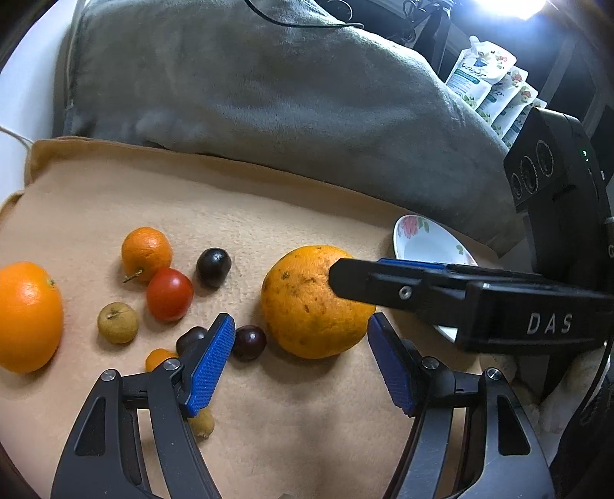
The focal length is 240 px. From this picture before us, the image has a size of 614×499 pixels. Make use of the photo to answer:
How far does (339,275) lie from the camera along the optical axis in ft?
0.35

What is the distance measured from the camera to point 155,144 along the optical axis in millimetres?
192

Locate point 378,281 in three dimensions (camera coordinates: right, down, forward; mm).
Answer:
(31, 11, 92)

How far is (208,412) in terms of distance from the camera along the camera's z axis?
97 millimetres

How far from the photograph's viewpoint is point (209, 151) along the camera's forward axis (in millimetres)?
206

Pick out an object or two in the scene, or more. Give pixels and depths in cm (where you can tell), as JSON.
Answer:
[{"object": "tiny orange fruit", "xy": [157, 359]}, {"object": "red tomato", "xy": [169, 293], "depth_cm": 12.1}, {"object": "grey blanket", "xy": [268, 96], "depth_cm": 17.2}, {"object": "small brown fruit", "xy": [118, 322], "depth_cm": 9.9}, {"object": "large spotted orange", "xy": [313, 301], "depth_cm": 12.3}, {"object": "mandarin", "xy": [147, 250], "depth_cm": 12.4}]

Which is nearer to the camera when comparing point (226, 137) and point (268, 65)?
point (268, 65)

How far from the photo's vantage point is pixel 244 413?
0.371 feet

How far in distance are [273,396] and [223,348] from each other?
0.178 feet

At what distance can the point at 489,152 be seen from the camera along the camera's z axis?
0.22 metres

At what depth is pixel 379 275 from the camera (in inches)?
3.67

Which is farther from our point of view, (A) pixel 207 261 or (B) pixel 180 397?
(A) pixel 207 261

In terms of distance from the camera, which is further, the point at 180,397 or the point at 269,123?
the point at 269,123

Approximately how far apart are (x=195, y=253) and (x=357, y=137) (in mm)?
176

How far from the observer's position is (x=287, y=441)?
0.358 ft

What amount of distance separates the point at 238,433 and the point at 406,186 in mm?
287

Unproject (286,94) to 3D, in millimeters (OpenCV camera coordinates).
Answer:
(-14, -142, 173)

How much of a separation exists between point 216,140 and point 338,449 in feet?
0.89
